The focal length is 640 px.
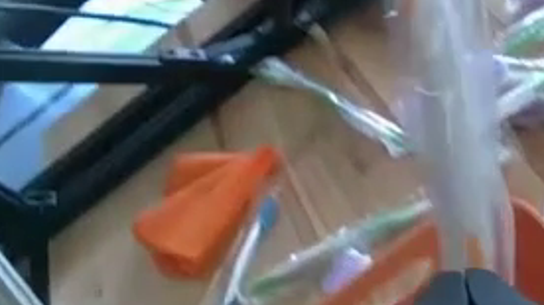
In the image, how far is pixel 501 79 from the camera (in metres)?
0.381

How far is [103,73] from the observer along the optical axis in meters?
0.547

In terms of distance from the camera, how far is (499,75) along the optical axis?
383 mm

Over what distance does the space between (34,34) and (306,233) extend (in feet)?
1.805

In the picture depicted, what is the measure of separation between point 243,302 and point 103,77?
0.232 meters

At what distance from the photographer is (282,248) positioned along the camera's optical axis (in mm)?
427

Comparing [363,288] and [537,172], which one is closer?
[363,288]

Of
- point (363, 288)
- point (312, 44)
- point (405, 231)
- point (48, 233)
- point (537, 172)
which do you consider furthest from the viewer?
point (48, 233)

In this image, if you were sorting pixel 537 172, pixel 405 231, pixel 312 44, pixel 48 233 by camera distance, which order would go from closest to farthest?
pixel 537 172, pixel 405 231, pixel 312 44, pixel 48 233

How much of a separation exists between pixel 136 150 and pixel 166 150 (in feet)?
0.082

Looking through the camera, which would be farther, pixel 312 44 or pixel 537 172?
pixel 312 44

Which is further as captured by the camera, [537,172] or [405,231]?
[405,231]

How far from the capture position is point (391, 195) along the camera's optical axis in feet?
1.295

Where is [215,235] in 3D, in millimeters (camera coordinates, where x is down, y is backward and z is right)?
(57, -456, -36)

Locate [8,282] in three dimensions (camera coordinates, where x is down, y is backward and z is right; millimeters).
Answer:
(102, -544, -199)

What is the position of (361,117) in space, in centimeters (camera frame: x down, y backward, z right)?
(-2.5, -44.1, 6.3)

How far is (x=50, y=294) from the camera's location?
565mm

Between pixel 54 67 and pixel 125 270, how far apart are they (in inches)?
6.46

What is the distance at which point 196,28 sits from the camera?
0.692m

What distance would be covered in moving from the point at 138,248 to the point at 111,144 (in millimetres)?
132

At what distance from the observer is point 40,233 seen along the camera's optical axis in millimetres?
605

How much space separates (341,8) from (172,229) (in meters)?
0.231

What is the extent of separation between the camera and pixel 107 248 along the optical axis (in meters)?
0.552
